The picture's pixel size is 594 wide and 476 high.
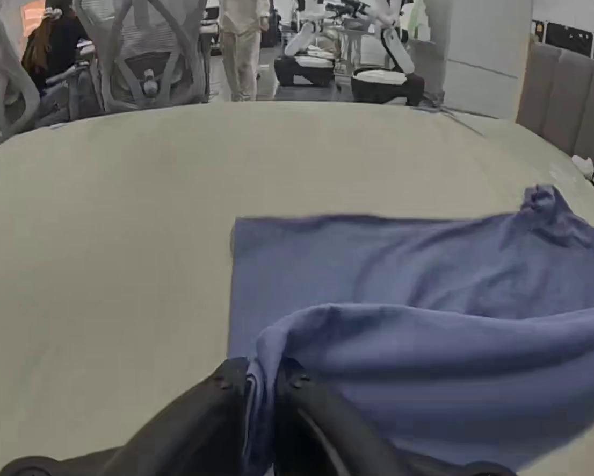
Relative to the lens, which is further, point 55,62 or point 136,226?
point 55,62

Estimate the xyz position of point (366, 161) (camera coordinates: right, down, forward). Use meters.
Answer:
(0.130, -0.140, 0.548)

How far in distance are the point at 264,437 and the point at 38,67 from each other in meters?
1.713

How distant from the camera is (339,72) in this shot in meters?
3.387

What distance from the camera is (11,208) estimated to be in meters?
0.386

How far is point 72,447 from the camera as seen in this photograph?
0.148m

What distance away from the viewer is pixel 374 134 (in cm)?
67.8

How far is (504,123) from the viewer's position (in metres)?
0.931

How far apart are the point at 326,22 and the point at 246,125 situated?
3264mm

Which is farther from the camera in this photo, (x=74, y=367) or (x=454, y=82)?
(x=454, y=82)

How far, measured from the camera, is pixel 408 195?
0.457 meters

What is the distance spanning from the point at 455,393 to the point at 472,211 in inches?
12.95

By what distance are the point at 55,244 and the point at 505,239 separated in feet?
2.025

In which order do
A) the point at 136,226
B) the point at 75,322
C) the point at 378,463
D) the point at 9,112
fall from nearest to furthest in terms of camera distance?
the point at 378,463 → the point at 75,322 → the point at 136,226 → the point at 9,112

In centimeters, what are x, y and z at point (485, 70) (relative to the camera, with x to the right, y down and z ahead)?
(199.3, -167.4, 248.4)

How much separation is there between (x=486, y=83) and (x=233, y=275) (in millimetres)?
3472

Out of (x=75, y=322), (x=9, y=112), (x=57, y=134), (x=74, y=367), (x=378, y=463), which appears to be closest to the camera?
(x=378, y=463)

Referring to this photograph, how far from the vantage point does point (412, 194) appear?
461mm

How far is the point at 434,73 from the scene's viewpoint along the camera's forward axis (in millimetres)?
2789

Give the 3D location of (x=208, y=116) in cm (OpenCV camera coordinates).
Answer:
(-23.1, -32.3, 74.9)

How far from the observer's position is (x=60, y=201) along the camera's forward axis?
15.91 inches

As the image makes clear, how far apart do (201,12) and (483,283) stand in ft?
4.044
